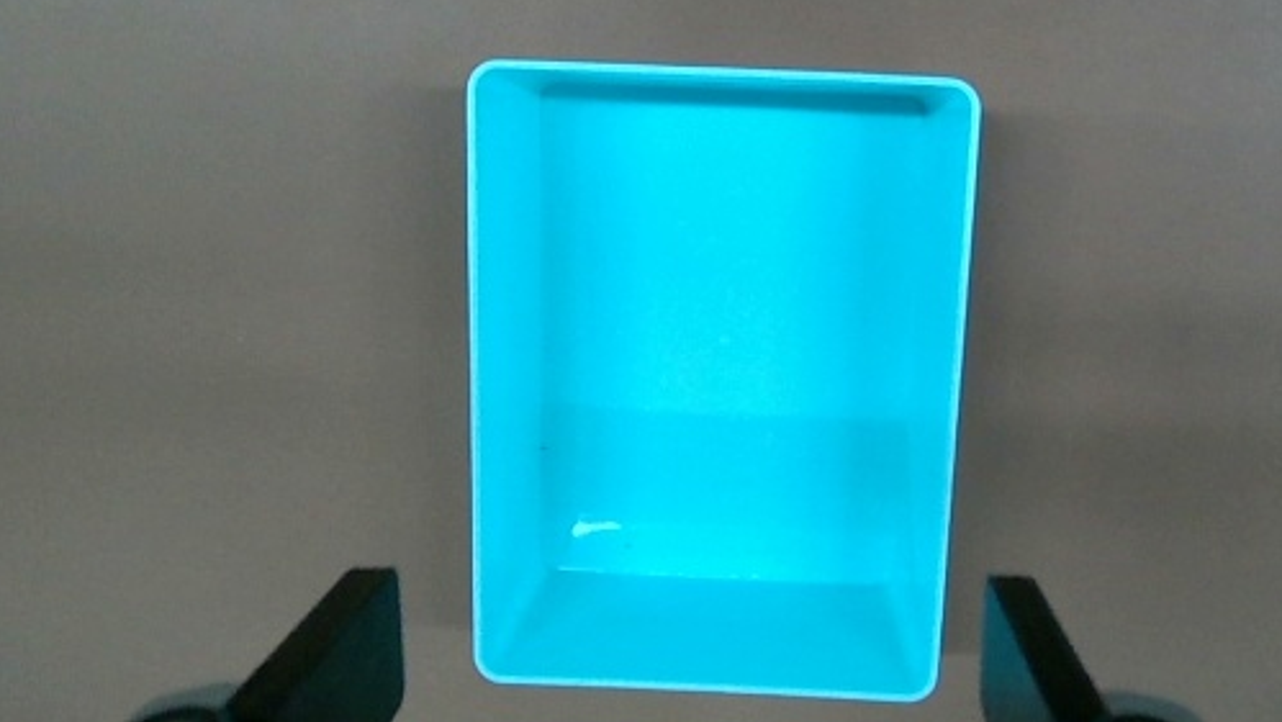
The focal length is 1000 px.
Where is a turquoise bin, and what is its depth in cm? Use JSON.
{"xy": [723, 255], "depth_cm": 55.9}
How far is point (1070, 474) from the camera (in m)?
0.575
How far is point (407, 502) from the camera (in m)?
0.590
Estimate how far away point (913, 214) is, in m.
0.552
